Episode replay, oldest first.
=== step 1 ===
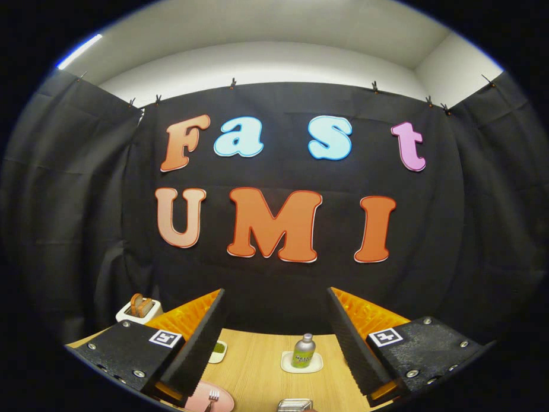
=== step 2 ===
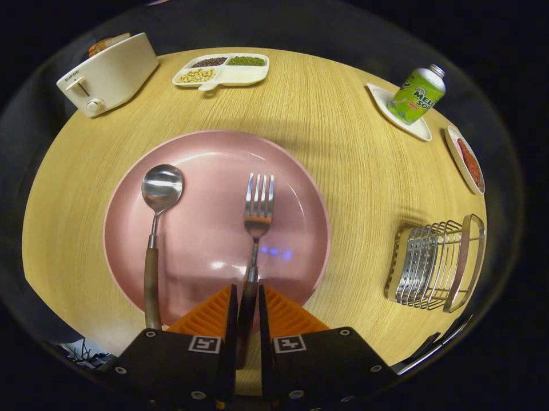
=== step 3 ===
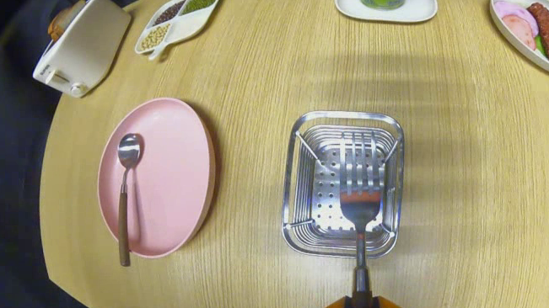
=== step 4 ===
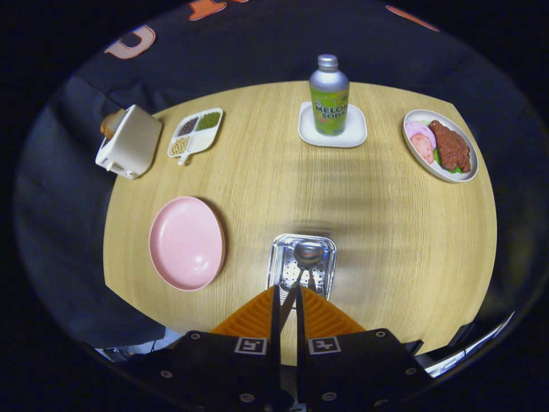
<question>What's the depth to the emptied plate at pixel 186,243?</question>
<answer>34.8 centimetres</answer>
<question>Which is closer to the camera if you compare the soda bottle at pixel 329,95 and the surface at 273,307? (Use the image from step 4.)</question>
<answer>the surface at 273,307</answer>
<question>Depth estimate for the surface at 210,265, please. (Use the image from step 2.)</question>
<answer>15.1 centimetres</answer>
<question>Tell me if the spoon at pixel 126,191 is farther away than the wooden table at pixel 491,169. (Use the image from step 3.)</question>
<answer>yes</answer>
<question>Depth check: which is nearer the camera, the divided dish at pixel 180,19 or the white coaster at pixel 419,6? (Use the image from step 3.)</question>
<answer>the white coaster</answer>
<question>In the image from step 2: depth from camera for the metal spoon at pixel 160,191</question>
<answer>15.2 centimetres</answer>
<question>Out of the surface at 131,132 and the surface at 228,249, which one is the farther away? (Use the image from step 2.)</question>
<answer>the surface at 131,132</answer>
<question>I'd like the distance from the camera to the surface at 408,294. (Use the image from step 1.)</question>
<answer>63.6 centimetres</answer>
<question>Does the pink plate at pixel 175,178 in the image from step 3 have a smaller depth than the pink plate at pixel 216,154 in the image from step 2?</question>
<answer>no</answer>
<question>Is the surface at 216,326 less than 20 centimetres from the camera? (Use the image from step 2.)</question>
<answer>yes</answer>
